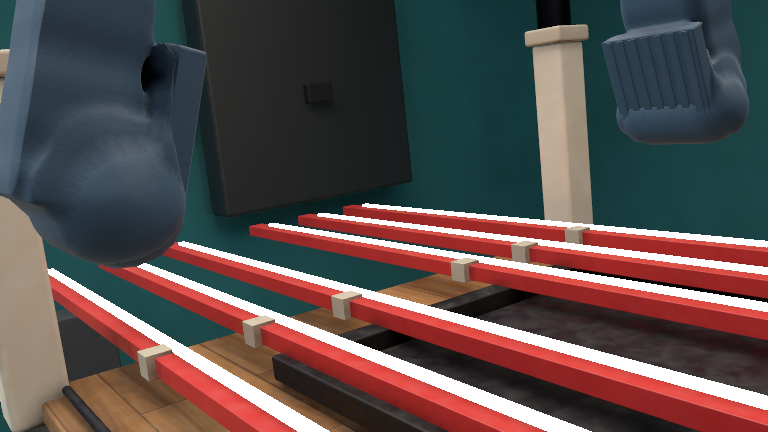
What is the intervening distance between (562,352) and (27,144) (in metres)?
1.11

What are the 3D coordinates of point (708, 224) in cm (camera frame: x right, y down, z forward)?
(194.5, 5.1, 431.0)

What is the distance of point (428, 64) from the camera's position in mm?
4384

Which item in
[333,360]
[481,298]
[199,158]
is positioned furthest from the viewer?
[199,158]

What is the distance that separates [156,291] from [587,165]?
142.5 centimetres

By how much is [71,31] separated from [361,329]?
1399mm

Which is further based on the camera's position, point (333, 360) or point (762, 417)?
point (333, 360)

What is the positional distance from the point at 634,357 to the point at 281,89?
262.1 centimetres

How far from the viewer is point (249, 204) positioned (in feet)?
11.52

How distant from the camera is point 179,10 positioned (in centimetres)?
346.7

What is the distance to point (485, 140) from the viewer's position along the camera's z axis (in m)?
4.70

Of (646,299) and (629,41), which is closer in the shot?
(629,41)

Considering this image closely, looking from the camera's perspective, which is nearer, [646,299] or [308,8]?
[646,299]

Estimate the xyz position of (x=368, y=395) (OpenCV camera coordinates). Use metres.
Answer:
(-0.025, 0.290, 1.163)

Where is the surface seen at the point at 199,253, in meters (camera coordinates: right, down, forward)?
(-0.606, 0.123, 2.363)

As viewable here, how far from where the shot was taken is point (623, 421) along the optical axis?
1.06 m

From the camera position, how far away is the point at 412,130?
4346 mm

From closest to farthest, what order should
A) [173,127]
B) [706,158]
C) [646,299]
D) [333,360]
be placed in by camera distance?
1. [173,127]
2. [333,360]
3. [646,299]
4. [706,158]

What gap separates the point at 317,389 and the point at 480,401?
1.216 ft

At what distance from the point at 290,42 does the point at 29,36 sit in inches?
140.55

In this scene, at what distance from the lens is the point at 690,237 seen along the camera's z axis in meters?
1.82

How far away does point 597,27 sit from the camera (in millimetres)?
4689

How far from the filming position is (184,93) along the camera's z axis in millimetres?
143
